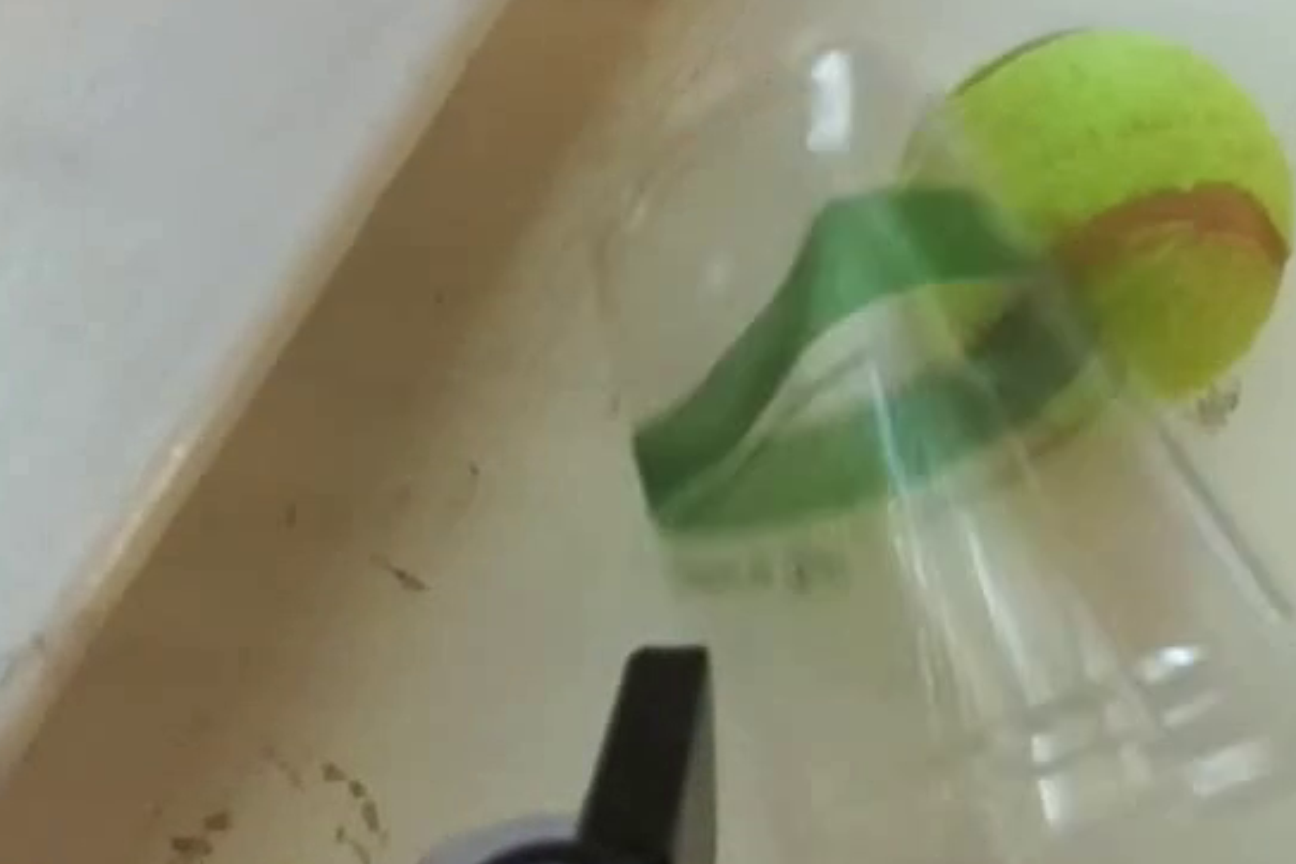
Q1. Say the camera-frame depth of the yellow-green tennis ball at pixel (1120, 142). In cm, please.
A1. 25.6 centimeters

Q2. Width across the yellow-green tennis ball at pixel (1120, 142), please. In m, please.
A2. 0.056 meters

